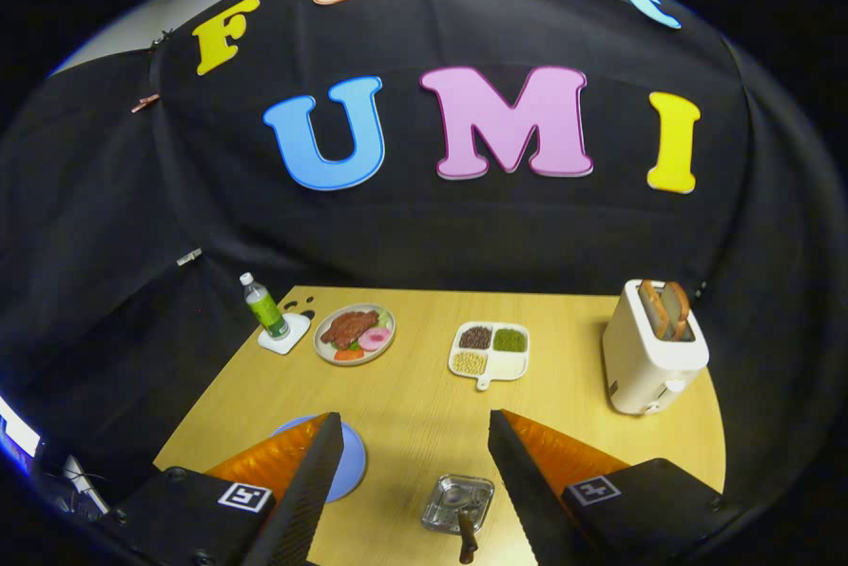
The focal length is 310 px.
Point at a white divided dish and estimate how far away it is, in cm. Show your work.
Position in the image: (503, 363)
Edges: (448, 356), (528, 356)
Size in pixels = 528 − 448 = 80 px
Actual size ≈ 16.0 cm
Distance = focal length × actual size / size in pixels = 310 × 16.0 / 80 = 62.0 cm
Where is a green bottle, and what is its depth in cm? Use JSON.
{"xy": [258, 297], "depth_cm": 68.1}
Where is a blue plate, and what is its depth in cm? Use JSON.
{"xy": [351, 470], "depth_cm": 42.6}
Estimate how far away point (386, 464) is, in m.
0.442
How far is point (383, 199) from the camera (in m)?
0.730
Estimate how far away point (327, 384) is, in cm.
61.4
